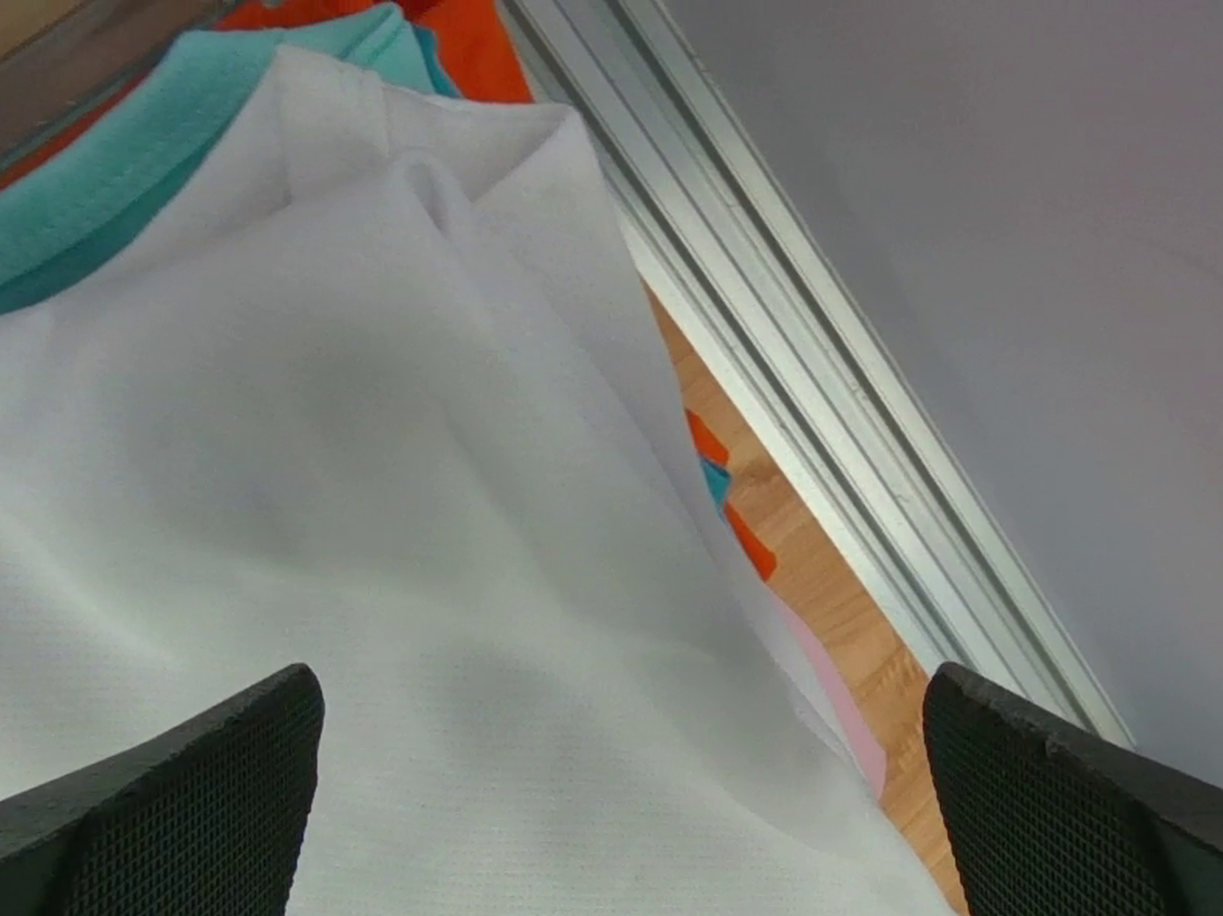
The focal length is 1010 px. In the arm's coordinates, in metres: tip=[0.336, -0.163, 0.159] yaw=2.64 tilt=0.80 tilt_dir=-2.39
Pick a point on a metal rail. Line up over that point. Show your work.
Metal rail: at (795, 375)
Where the gripper would land: (567, 622)
Gap right in the image ≈ 0.111 m
Gap up in the image ≈ 0.052 m
Image right, in the arm's axes = (cos(yaw), sin(yaw)) = (cos(2.64), sin(2.64)) = (-0.877, 0.481)
Image up, in the arm's axes = (-sin(yaw), cos(yaw)) = (-0.481, -0.877)
Move = gap right · image right + gap up · image up = 0.111 · (-0.877, 0.481) + 0.052 · (-0.481, -0.877) = (-0.122, 0.008) m
New position = tip + move = (0.336, -0.163) + (-0.122, 0.008) = (0.214, -0.155) m
Distance to move = √((-0.122)² + 0.008²) = 0.122 m
Lined up before moving (within 0.02 m)? 0.122 ≥ 0.02, so no
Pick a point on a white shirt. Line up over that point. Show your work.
White shirt: at (305, 632)
Where the gripper would land: (567, 622)
Gap right in the image ≈ -0.047 m
Gap up in the image ≈ 0.000 m
Image right, in the arm's axes = (cos(yaw), sin(yaw)) = (cos(2.64), sin(2.64)) = (-0.877, 0.481)
Image up, in the arm's axes = (-sin(yaw), cos(yaw)) = (-0.481, -0.877)
Move = gap right · image right + gap up · image up = -0.047 · (-0.877, 0.481) + 0.000 · (-0.481, -0.877) = (0.041, -0.023) m
New position = tip + move = (0.336, -0.163) + (0.041, -0.023) = (0.377, -0.186) m
Distance to move = √(0.041² + (-0.023)²) = 0.047 m
Lined up before moving (within 0.02 m)? 0.047 ≥ 0.02, so no
